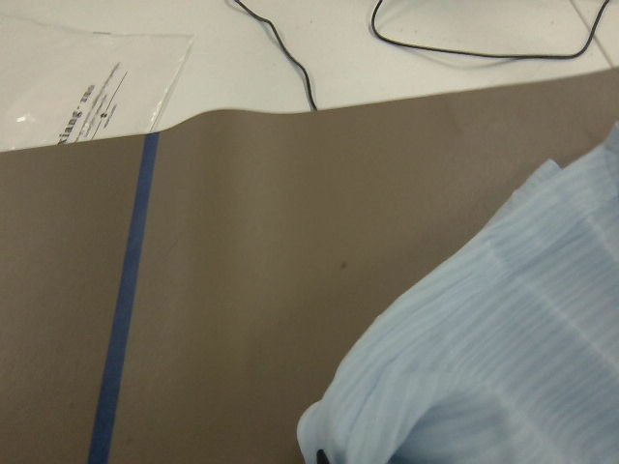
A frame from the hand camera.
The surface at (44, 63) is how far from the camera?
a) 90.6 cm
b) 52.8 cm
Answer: b
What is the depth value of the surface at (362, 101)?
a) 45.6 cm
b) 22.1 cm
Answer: a
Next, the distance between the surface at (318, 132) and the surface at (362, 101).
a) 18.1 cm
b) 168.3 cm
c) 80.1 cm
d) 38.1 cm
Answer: a
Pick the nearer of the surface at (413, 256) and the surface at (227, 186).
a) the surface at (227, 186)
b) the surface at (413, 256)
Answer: b
